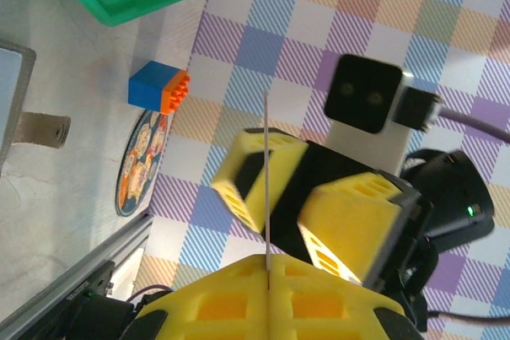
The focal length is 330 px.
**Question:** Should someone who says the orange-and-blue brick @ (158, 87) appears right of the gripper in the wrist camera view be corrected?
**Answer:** yes

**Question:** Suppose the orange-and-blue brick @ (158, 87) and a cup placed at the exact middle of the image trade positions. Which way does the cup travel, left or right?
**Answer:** left

